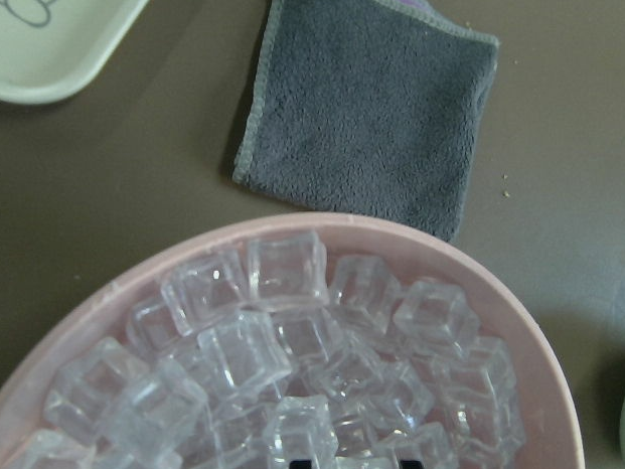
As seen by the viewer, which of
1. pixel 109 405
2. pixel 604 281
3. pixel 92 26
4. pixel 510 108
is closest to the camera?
pixel 109 405

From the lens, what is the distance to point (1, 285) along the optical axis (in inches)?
7.78

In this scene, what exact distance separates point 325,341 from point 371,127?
0.392 feet

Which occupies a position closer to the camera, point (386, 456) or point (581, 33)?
point (386, 456)

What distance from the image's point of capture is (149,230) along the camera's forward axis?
217 millimetres

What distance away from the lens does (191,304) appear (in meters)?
0.154

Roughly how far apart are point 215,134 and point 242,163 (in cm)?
2.3

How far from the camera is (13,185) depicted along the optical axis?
19.9cm

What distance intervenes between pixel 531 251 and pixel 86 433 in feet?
0.837

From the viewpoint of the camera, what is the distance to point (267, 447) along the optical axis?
0.575 feet

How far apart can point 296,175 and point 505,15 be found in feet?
0.564

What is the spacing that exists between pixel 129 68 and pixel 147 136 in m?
0.032

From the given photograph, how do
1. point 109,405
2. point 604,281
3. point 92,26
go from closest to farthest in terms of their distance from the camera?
point 109,405, point 92,26, point 604,281

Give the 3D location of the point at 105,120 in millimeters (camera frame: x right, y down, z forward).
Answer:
(-94, -52, 211)

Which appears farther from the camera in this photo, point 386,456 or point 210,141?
point 210,141

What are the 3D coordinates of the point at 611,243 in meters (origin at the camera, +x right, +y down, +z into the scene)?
(0.199, 0.006, 0.308)

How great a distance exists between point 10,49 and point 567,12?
0.315 metres

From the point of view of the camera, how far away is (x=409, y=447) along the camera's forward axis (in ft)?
0.616

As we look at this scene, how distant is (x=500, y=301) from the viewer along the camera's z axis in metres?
0.161

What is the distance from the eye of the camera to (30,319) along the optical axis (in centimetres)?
20.1

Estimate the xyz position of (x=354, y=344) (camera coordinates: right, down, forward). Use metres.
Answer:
(0.017, 0.043, 0.183)

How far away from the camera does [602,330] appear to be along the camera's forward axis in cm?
30.4

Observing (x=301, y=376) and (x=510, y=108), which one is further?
(x=510, y=108)
